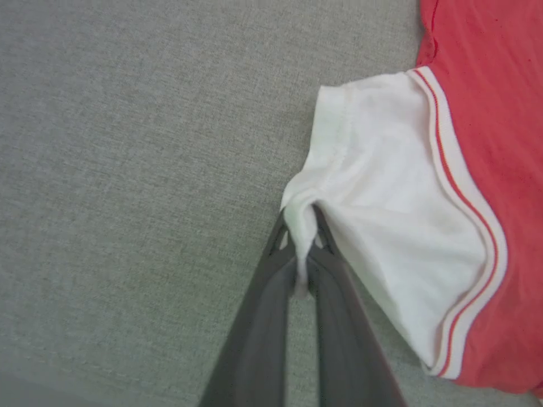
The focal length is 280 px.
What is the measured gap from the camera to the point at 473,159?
5.47 inches

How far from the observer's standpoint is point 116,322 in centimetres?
12.2

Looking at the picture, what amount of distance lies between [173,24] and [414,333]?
201 mm

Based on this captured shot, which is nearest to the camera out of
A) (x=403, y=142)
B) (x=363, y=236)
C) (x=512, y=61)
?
(x=363, y=236)

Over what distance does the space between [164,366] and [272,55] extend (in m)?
0.162

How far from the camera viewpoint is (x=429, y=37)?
0.157 metres

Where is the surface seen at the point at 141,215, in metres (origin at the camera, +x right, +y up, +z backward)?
(-0.059, -0.005, -0.128)

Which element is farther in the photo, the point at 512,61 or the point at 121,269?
the point at 512,61

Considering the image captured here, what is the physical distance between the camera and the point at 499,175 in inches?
5.46

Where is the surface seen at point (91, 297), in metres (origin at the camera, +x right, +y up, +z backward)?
(-0.077, -0.040, -0.122)

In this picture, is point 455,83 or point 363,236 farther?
point 455,83

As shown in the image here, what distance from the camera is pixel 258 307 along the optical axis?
65 millimetres

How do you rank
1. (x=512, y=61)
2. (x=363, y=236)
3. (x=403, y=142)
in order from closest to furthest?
1. (x=363, y=236)
2. (x=403, y=142)
3. (x=512, y=61)

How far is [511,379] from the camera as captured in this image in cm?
12.0

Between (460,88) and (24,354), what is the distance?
256mm

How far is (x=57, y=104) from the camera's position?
0.451ft

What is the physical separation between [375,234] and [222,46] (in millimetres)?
128

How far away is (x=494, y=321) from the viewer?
120 mm

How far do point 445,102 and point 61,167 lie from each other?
19.8 centimetres

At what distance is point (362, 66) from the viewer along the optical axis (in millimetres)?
153

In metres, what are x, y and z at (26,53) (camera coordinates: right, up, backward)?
(-0.130, 0.080, -0.145)

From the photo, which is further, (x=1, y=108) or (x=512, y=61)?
(x=512, y=61)

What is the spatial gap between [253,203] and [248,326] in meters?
0.075
